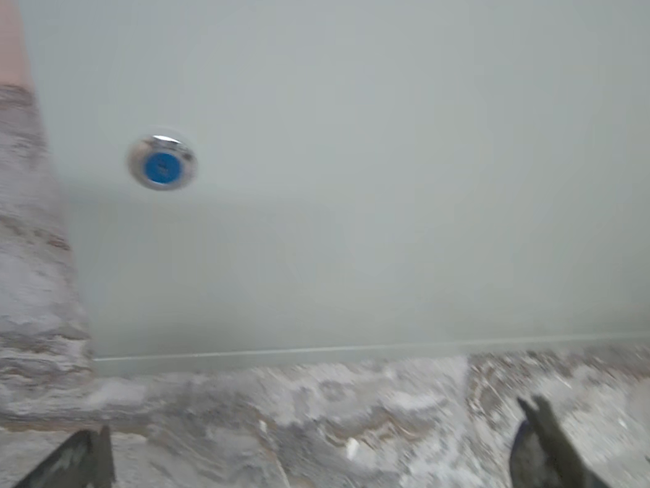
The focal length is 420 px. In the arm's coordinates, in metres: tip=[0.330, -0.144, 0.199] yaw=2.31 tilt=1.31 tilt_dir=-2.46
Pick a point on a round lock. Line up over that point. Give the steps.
Round lock: at (162, 162)
Spot straight below the gripper: below the image
Error right in the image ≈ -0.055 m
Error up in the image ≈ 0.106 m
Image right, in the arm's axes = (cos(yaw), sin(yaw)) = (cos(2.31), sin(2.31)) = (-0.674, 0.739)
Image up, in the arm's axes = (-sin(yaw), cos(yaw)) = (-0.739, -0.674)
Move = error right × image right + error up × image up = -0.055 × (-0.674, 0.739) + 0.106 × (-0.739, -0.674) = (-0.041, -0.112) m
New position = tip + move = (0.330, -0.144) + (-0.041, -0.112) = (0.289, -0.256) m
Length of the move = √((-0.041)² + (-0.112)²) = 0.119 m
Lined up before the move (within 0.02 m)? 0.119 ≥ 0.02, so no
